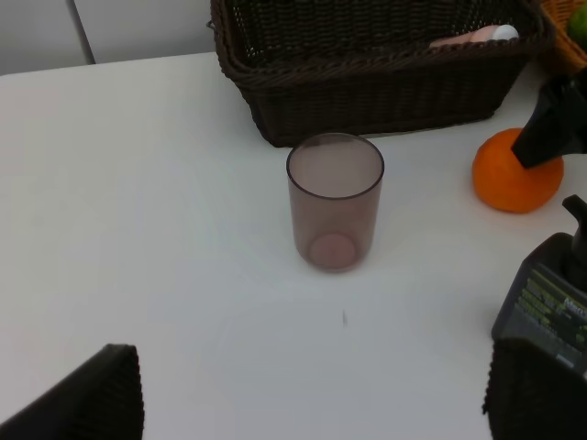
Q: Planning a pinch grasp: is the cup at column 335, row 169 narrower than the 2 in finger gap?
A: no
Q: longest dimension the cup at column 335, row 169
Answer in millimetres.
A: Estimated 109 mm.
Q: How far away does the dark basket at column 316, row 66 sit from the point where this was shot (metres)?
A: 0.467 m or so.
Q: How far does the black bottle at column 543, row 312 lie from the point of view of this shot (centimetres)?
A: Close to 34.8 cm.
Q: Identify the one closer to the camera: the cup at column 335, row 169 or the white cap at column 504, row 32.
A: Looks like the cup.
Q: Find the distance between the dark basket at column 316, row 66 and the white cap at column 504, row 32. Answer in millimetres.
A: I'd say 184 mm.
